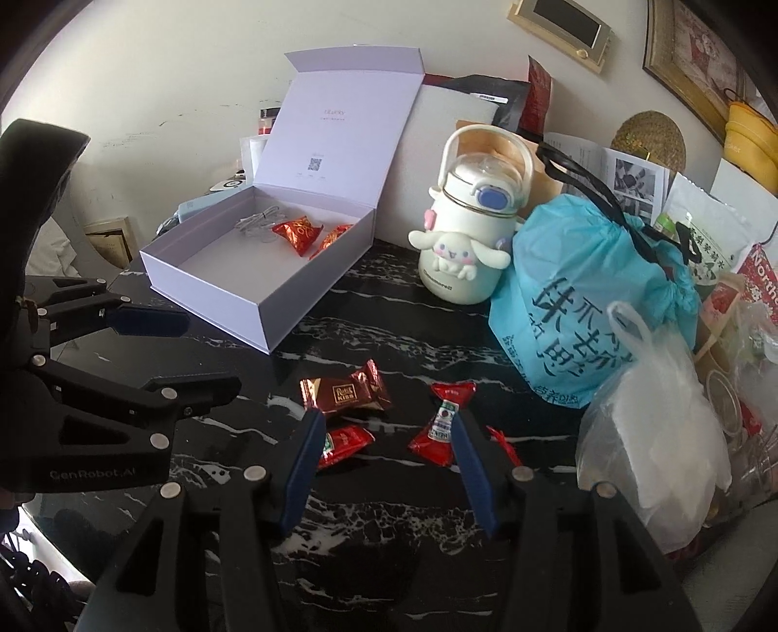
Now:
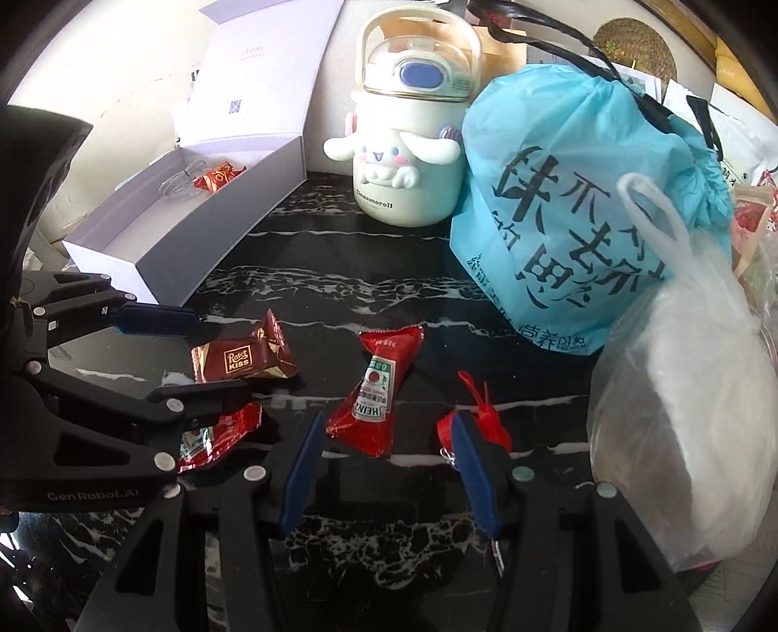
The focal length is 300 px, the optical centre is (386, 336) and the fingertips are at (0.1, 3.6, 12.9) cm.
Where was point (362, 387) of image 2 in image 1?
[437, 420]
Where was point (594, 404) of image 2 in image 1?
[581, 440]
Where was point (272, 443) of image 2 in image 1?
[371, 455]
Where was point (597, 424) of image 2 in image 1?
[582, 453]
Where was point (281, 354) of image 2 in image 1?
[379, 393]
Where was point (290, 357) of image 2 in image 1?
[385, 395]
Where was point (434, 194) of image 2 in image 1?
[483, 284]
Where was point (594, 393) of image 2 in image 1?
[581, 434]
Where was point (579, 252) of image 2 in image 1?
[579, 345]
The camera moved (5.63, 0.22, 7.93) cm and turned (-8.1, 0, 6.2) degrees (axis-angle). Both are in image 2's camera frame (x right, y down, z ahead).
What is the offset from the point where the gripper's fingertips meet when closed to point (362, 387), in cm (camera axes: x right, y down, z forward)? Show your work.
Match in image 1: (437, 420)
Lens distortion: small
With the camera's turn undone = (437, 420) rotated by (8.1, 0, -6.2) degrees = (442, 370)
Parallax in x = 442 - 362 = 80 px
Pixels from centre = 442 - 386 = 56 px
Depth = (focal length * move right - pixels from centre * move ahead) / parallax = (300 * 5.63 - 56 * 7.93) / 80 = (1689 - 444.08) / 80 = 1244.92 / 80 = 15.6 cm
Right of the camera = (x - centre x) * depth / focal length = (362 - 386) * 15.6 / 300 = -1.2 cm
Down from the camera = (y - centre y) * depth / focal length = (387 - 336) * 15.6 / 300 = 2.7 cm
Offset = (right, down, depth) - fingertips = (-1.2, 2.7, 15.6) - (0.1, 3.6, 12.9) = (-1.3, -0.9, 2.7) cm
Would the fingertips close on that exact spot? no
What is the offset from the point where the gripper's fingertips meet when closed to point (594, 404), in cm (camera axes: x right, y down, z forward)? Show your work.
Match in image 1: (581, 440)
Lens distortion: too large to triangulate
Depth ≈ 14.7 cm
Right of the camera ≈ 12.7 cm
Down from the camera ≈ 4.1 cm
Offset = (right, down, depth) - fingertips = (12.7, 4.1, 14.7) - (0.1, 3.6, 12.9) = (12.6, 0.5, 1.8) cm
Would the fingertips close on that exact spot? no
